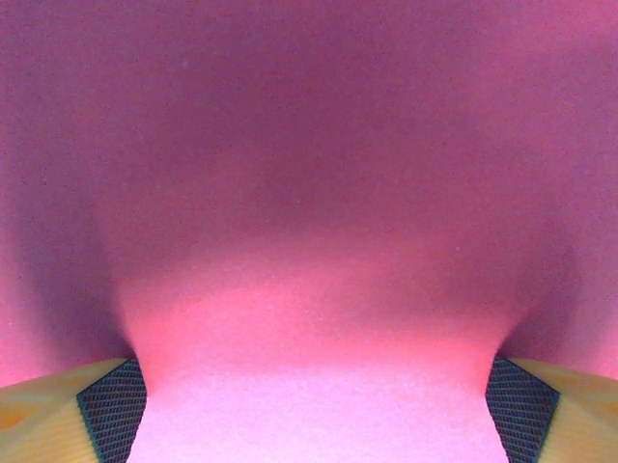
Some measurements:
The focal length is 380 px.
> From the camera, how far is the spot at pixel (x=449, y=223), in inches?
2.9 inches
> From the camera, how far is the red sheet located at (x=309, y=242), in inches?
3.0 inches
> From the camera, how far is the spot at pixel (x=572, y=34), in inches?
2.4 inches
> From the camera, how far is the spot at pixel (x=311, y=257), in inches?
3.0 inches
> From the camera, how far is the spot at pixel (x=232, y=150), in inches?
2.7 inches
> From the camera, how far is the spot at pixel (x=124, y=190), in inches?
2.8 inches
